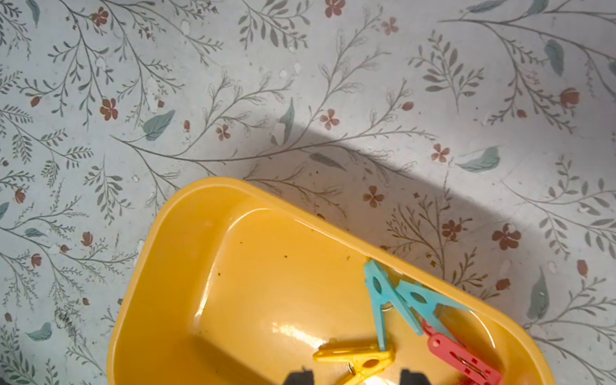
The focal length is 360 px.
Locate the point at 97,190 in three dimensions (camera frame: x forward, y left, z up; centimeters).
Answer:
(34.4, 18.0, 0.2)

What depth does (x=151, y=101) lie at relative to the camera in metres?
0.329

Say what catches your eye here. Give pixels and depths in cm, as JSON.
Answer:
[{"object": "pins", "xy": [464, 359], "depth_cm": 22.0}]

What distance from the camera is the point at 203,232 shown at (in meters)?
0.280

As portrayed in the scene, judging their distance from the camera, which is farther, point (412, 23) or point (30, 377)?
point (30, 377)

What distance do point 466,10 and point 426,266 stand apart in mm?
173

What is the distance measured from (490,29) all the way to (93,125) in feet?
1.104

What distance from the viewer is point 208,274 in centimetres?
29.8

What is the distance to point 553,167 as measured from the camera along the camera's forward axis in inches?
8.81

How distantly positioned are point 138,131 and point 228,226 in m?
0.116

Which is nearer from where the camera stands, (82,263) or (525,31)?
(525,31)

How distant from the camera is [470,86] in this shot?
243mm

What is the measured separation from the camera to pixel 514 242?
9.06 inches

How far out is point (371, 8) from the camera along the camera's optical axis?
267mm

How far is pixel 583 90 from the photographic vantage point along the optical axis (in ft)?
0.717

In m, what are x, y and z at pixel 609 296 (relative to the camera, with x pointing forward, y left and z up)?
(0.210, -0.196, -0.063)

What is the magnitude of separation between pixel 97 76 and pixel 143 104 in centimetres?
5.4

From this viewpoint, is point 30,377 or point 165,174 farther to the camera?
point 30,377
